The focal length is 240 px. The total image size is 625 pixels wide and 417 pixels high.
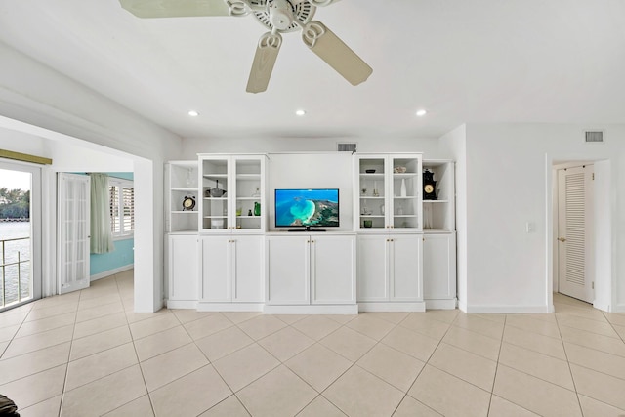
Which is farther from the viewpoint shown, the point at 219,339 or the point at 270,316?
the point at 270,316

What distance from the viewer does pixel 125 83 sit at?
7.18ft

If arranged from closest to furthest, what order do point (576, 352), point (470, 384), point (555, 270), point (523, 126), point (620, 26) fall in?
1. point (620, 26)
2. point (470, 384)
3. point (576, 352)
4. point (523, 126)
5. point (555, 270)

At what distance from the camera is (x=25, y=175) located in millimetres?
3621

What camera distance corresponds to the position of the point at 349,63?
1285mm

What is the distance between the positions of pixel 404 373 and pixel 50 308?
469cm

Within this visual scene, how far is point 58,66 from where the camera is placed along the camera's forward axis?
6.32 feet

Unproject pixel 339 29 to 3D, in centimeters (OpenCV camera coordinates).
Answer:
(17, -112, 150)

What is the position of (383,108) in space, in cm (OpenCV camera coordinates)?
(81, -114, 273)

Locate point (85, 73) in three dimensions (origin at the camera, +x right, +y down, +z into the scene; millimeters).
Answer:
(-1931, -1146, 2025)

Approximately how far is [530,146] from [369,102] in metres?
2.38

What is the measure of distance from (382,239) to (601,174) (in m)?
3.09

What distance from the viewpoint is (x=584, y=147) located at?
317cm

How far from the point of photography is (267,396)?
1785mm

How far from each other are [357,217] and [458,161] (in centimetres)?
161

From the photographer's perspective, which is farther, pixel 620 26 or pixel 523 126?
pixel 523 126

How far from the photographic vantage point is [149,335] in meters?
2.64

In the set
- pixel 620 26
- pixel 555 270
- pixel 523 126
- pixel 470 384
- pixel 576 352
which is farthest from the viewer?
pixel 555 270

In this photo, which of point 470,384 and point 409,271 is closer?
point 470,384

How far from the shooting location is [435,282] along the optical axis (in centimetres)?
335

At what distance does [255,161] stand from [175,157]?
1308mm

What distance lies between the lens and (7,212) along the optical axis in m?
3.38

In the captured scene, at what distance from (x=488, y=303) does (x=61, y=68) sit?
16.9 ft
